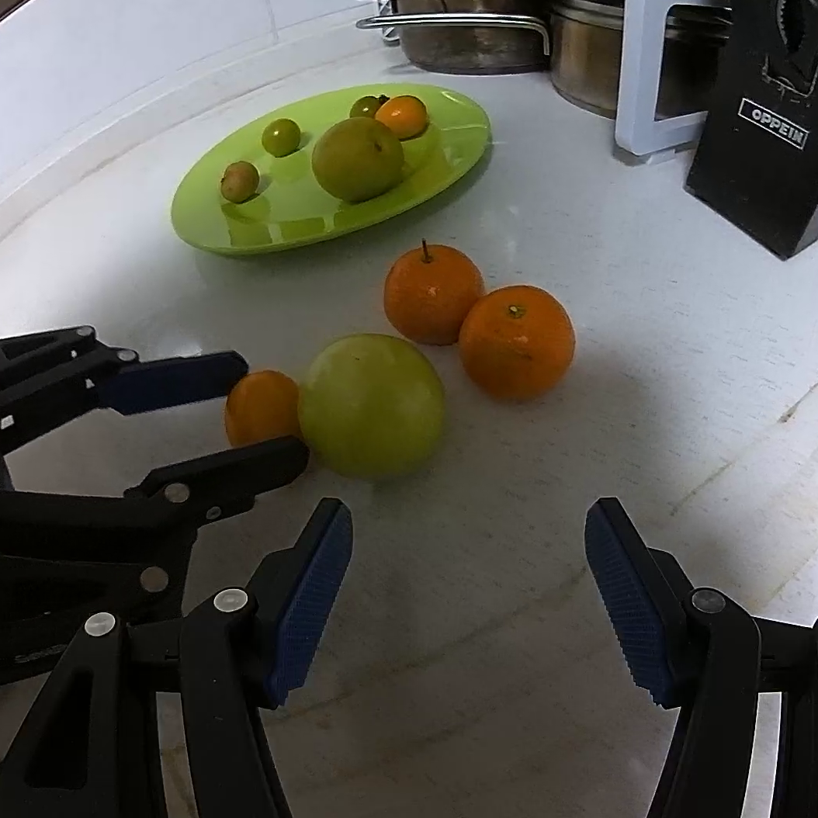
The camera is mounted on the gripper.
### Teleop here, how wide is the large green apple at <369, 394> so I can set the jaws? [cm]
Probably around 4.6 centimeters.

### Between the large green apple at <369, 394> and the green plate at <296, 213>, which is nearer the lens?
The large green apple is closer to the camera.

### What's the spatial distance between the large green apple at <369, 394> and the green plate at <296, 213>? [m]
It comes to 0.175 meters.

